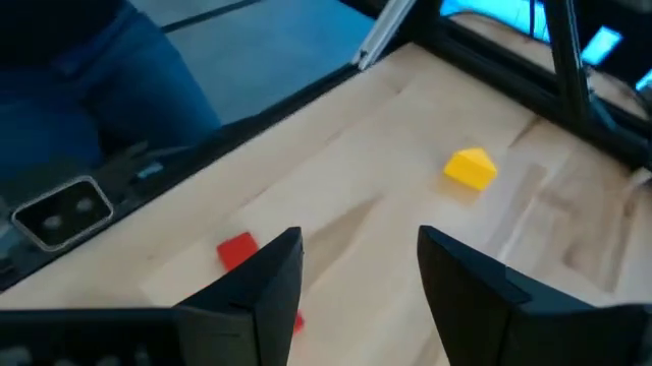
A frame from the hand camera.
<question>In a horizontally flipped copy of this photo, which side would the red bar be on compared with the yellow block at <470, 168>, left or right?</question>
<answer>right</answer>
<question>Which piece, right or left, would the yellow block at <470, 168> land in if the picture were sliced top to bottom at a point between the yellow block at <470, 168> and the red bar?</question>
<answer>right</answer>
